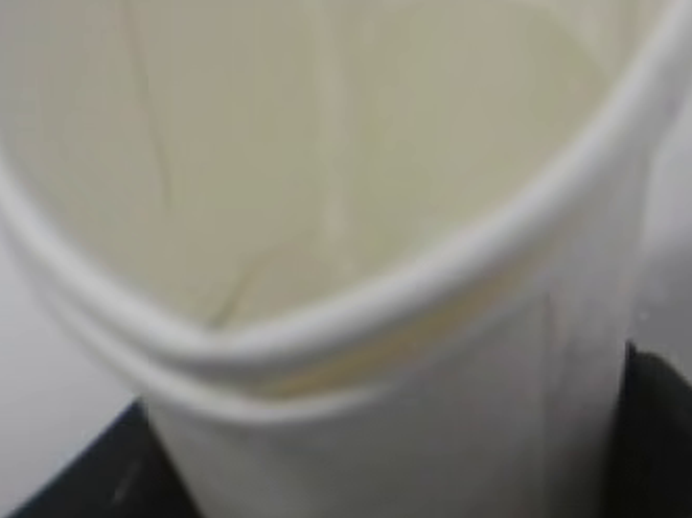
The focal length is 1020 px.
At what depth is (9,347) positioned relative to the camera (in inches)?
8.82

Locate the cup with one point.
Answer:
[377, 285]

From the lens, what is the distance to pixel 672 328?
0.660ft

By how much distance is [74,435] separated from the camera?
20.7 cm

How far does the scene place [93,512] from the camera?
0.286ft

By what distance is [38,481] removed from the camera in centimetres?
20.2
